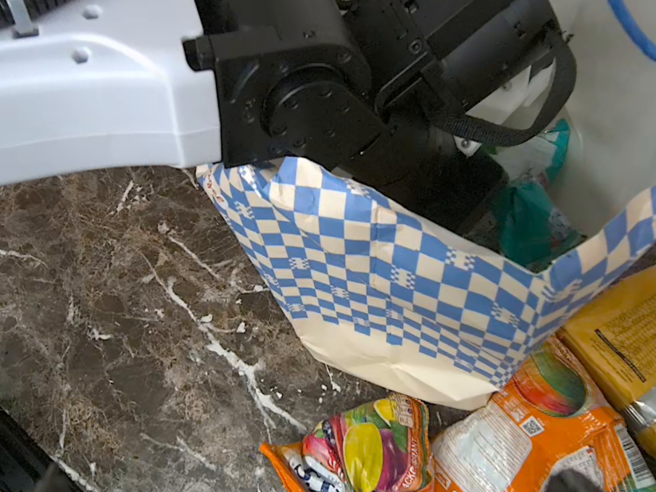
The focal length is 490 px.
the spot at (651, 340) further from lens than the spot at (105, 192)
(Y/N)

N

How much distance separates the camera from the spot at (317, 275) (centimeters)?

26.0

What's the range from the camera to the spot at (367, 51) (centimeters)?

21.7

